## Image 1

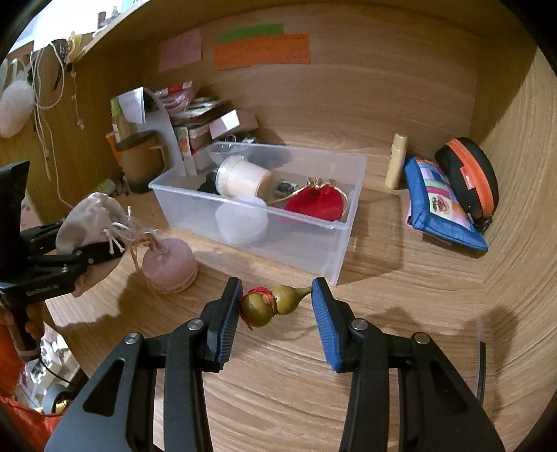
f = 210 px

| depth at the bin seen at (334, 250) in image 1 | 7.2 in |
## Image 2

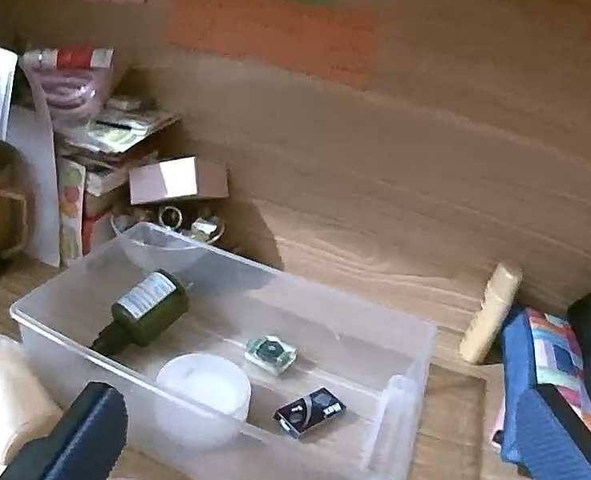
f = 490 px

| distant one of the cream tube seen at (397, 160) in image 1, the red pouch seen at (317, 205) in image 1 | the cream tube |
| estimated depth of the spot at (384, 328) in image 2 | 14.8 in |
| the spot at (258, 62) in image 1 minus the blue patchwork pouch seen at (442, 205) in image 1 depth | 4.5 in |
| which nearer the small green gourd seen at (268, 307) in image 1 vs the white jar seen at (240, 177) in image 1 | the small green gourd |
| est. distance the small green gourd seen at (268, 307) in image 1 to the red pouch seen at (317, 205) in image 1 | 7.2 in |
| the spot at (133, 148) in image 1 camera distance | 12.6 in |
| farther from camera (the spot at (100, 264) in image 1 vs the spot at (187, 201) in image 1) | the spot at (187, 201) in image 1 |
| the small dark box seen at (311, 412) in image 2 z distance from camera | 13.4 in |
